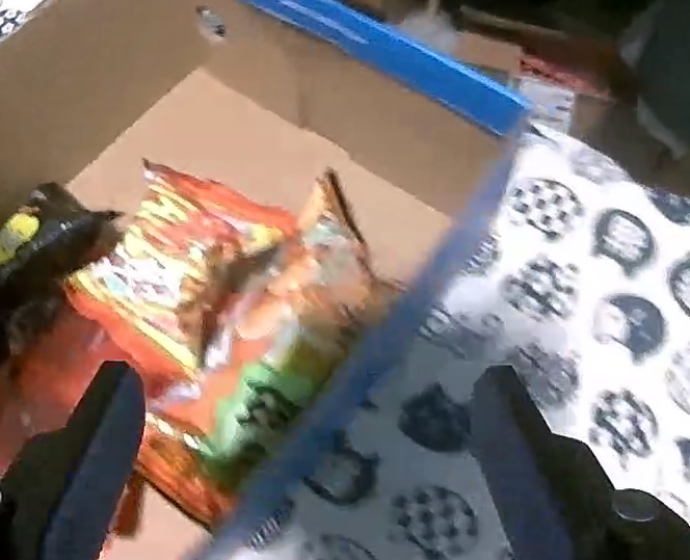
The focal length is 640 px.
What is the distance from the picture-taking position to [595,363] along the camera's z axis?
29.7 cm

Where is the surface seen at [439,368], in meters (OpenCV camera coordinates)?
(0.047, 0.044, 0.314)

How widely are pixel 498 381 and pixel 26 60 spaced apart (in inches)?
11.37

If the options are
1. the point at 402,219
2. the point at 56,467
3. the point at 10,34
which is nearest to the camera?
the point at 56,467

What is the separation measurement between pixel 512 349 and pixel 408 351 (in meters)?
0.052

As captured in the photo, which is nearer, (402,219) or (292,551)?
(292,551)

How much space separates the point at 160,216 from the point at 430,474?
168 mm

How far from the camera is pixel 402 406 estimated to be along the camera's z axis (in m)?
0.307

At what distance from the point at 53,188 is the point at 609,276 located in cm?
31.3

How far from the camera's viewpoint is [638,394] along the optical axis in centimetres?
29.2

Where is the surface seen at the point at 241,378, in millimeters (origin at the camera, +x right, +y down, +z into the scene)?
(-41, 40, 253)

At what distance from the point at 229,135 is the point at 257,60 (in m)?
0.052

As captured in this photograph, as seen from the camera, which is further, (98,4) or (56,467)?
(98,4)

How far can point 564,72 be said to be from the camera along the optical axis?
70.7 cm

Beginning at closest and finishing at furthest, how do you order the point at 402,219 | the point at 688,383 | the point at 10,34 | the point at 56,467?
the point at 56,467
the point at 10,34
the point at 688,383
the point at 402,219

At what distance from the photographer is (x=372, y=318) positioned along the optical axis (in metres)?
0.280

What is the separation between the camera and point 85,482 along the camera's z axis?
8.6 centimetres

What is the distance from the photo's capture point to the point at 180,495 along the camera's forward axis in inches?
9.68

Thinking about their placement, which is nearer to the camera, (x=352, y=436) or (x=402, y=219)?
(x=352, y=436)

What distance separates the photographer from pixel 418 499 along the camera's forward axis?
11.05 inches

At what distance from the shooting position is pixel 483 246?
33.9 cm

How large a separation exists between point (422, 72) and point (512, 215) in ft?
0.361

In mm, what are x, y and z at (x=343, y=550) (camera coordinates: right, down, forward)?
(1, 124, 275)
